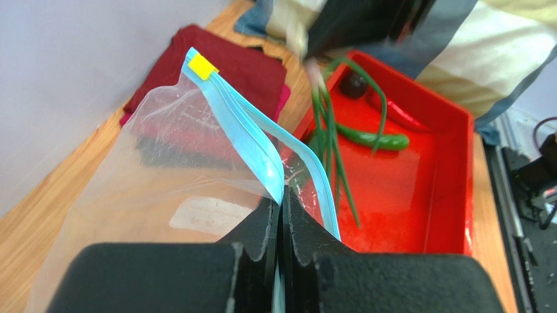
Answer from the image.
depth to the red chili near (400, 115): 0.604m
estimated 3D distance, the red chili near (400, 115) to pixel (437, 214): 0.225m
pixel (229, 33) depth: 0.639m
